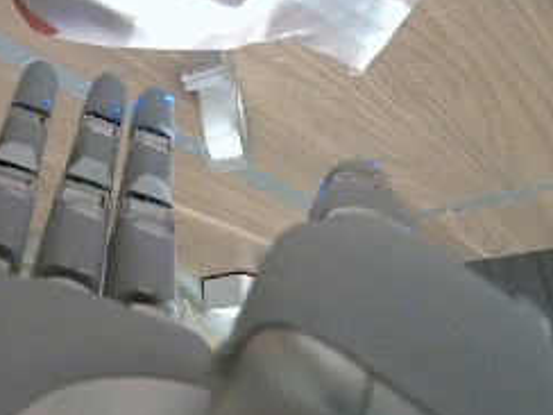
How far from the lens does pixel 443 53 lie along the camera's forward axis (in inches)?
13.11

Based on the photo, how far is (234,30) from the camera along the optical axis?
20.1cm

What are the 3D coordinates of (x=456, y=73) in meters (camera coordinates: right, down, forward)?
(0.103, -0.078, 0.356)

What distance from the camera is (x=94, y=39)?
187 millimetres

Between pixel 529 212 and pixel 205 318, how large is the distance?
414mm

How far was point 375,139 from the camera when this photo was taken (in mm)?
425

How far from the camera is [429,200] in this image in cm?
56.2

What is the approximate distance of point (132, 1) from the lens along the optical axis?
172 millimetres

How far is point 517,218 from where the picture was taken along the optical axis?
63.6 cm

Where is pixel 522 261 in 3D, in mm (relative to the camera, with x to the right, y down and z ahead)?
(700, 142, 1894)

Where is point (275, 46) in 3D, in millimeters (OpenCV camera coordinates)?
(-2, -86, 300)

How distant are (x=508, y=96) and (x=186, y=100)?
209 millimetres

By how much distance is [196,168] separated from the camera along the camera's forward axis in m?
0.439

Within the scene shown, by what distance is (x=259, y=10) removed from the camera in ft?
0.647
